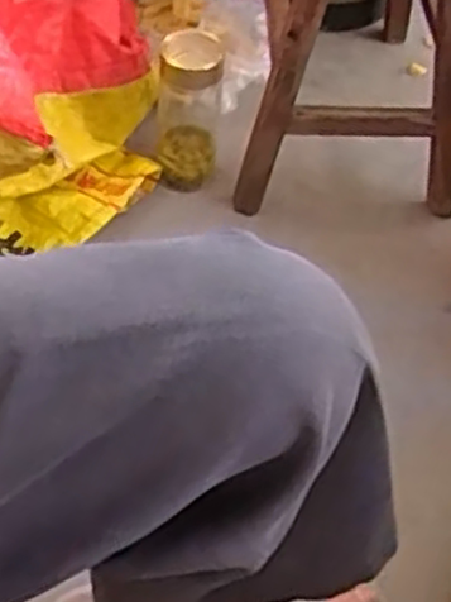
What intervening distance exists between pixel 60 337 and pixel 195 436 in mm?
67

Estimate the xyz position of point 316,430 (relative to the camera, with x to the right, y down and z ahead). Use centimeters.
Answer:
(3.7, 5.2, 38.1)

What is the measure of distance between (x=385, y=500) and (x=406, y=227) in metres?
0.587

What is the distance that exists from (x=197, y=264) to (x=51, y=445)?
0.096 m

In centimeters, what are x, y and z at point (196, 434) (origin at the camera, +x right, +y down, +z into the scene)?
(-1.2, 5.3, 37.3)

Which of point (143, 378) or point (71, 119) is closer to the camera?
point (143, 378)

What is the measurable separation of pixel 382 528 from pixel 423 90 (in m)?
0.802

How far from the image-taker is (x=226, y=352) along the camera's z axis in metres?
0.369

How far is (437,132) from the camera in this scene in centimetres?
100.0

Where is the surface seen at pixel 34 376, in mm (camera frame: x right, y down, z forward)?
(-77, 30, 370)

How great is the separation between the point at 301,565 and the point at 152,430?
24.8 centimetres

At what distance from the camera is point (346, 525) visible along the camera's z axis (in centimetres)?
55.5

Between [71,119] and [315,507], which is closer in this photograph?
[315,507]

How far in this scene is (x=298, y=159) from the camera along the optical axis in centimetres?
106.9

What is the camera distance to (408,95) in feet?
4.004

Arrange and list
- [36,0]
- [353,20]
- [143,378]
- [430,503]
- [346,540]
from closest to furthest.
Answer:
[143,378] → [346,540] → [430,503] → [36,0] → [353,20]

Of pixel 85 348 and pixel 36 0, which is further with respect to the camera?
pixel 36 0

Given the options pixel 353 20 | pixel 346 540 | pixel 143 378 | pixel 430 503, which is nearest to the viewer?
pixel 143 378

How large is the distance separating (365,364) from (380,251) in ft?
2.146

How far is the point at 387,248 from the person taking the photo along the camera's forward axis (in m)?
1.058

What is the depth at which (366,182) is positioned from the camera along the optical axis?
1.086 m

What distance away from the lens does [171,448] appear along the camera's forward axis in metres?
0.376

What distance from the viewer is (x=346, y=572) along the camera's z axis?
61.1 cm
